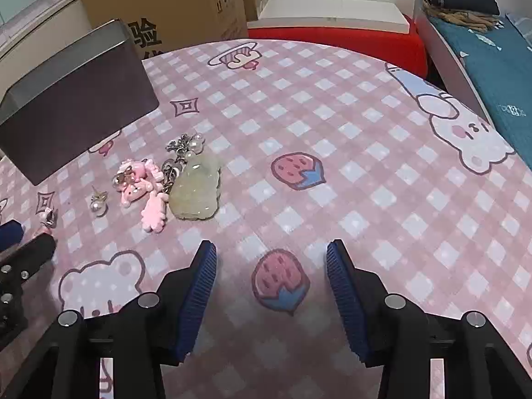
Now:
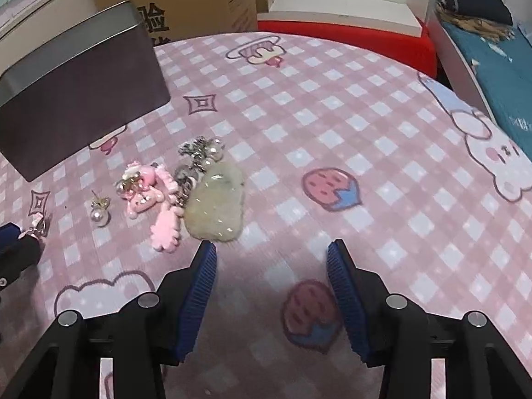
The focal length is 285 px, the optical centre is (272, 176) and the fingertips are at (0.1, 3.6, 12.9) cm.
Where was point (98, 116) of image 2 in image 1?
[94, 123]
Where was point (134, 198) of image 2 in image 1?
[127, 189]
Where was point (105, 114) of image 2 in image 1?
[101, 122]
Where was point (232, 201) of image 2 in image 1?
[209, 185]
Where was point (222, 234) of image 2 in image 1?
[201, 213]
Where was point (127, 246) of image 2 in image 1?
[122, 231]
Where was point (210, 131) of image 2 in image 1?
[193, 129]
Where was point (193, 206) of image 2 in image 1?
[176, 191]
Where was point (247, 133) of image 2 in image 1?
[225, 129]
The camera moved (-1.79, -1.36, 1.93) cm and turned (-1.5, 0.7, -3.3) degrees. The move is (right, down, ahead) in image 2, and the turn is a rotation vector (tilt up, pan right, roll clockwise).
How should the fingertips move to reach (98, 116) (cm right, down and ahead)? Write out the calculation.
Same point in image 1: (94, 123)
Lens distortion: too large to triangulate
Depth by eye ≈ 17.3 cm
Right of the camera ≈ -12.5 cm
Down from the camera ≈ -4.3 cm
From the fingertips = (right, down, depth) − fingertips = (-12.5, -4.3, 17.3) − (0.1, 3.6, 12.9) = (-12.6, -7.9, 4.4) cm
If I closed now, would that point be between the fingertips? no
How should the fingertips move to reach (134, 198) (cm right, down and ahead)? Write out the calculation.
Same point in image 1: (127, 189)
Lens distortion: large, but it has little effect on this depth
Without the rotation = (127, 189) rotated by (1.5, -0.7, 3.3) degrees = (122, 173)
Parallax in y = 173 − 198 = -25 px
Pixels from centre = 173 − 176 = -3 px
Depth = (focal length × move down − pixels from centre × move ahead) / parallax = (285 × (-1.36) − (-3) × 1.93) / (-25) = (-387.6 − (-5.79)) / (-25) = -381.81 / (-25) = 15.3 cm
Right of the camera ≈ -8.1 cm
Down from the camera ≈ 1.3 cm
From the fingertips = (right, down, depth) − fingertips = (-8.1, 1.3, 15.3) − (0.1, 3.6, 12.9) = (-8.2, -2.3, 2.4) cm
If I closed now, would that point be between the fingertips? no
